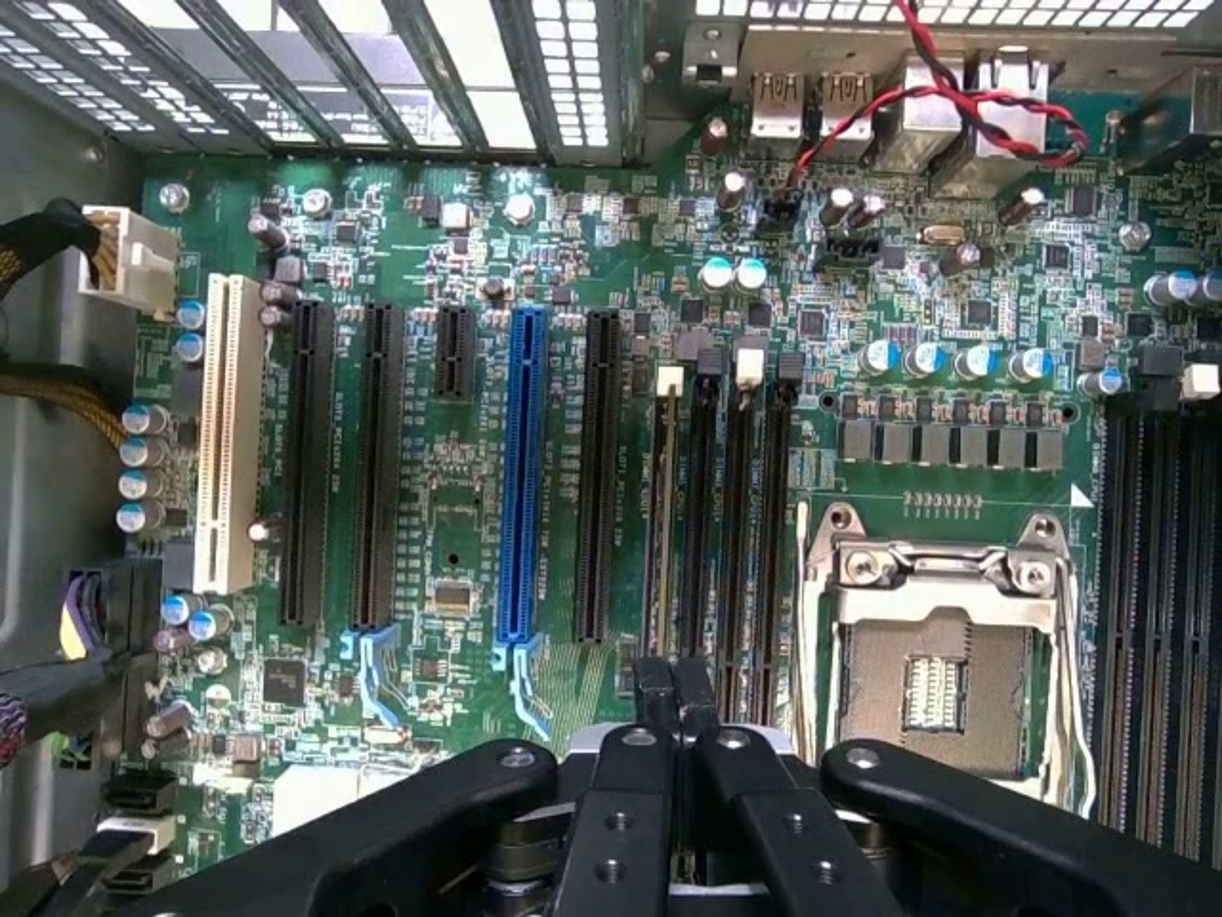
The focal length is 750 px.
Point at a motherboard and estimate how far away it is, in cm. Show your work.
Position in the image: (541, 428)
Edges: (141, 512), (1105, 444)
Apparent size = sqrt((1105 - 141)^2 + (512 - 444)^2) = 966 px
Actual size ≈ 26.8 cm
Distance from the camera = focal length * actual size / apparent size = 750 * 26.8 / 966 = 20.8 cm
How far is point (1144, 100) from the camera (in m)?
0.196
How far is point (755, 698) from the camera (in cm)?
20.5
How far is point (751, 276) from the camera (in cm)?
20.1
